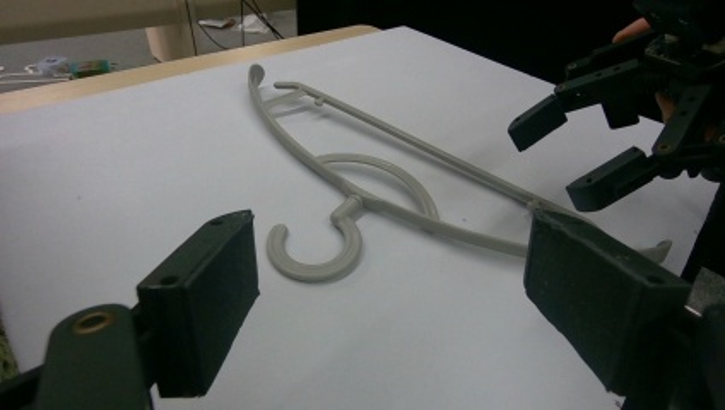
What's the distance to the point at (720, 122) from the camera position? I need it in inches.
7.8

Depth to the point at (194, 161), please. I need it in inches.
12.5

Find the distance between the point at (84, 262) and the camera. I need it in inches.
9.1

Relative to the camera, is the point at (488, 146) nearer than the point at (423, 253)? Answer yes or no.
No.

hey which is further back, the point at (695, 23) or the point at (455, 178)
point at (455, 178)

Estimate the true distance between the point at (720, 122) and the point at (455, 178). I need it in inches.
7.0

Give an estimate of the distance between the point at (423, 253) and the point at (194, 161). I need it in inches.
8.2

